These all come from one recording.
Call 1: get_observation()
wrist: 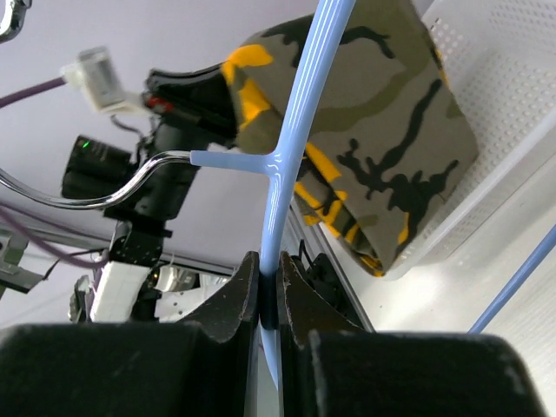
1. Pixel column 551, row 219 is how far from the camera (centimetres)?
36.1
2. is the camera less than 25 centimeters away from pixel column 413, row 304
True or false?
False
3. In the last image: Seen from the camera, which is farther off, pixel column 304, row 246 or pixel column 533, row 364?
pixel column 304, row 246
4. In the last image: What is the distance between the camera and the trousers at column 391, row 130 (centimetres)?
35.4
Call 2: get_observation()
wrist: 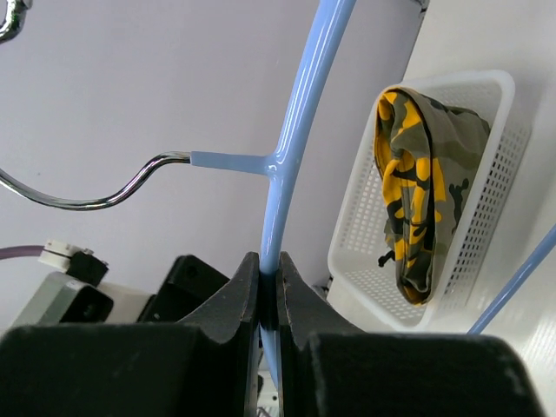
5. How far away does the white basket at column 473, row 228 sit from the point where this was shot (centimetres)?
40.8
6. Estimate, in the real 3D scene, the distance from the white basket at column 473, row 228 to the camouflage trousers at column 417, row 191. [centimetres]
11.4
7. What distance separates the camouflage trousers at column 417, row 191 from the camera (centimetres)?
35.4
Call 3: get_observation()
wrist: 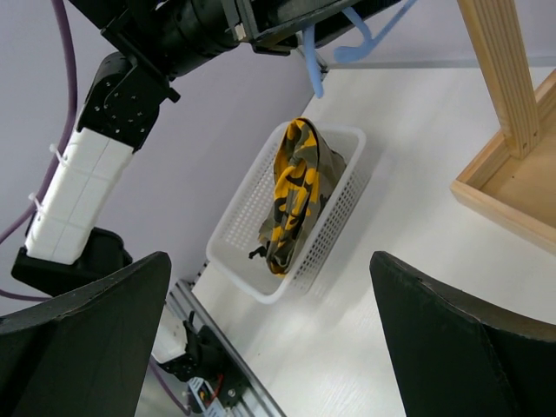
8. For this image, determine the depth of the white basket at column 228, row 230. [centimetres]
74.9
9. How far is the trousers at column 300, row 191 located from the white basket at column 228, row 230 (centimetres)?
28.8
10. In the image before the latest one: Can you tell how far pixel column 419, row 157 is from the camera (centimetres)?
34.2
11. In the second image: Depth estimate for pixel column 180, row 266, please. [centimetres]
22.0
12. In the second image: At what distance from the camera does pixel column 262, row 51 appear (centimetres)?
67.8
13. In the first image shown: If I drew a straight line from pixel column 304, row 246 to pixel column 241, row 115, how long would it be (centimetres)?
48.7
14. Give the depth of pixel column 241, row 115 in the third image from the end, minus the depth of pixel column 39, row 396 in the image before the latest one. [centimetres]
26.9
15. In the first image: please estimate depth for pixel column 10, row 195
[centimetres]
67.5
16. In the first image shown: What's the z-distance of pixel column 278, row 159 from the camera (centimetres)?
9.5
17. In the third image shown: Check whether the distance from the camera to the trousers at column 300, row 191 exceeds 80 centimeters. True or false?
False
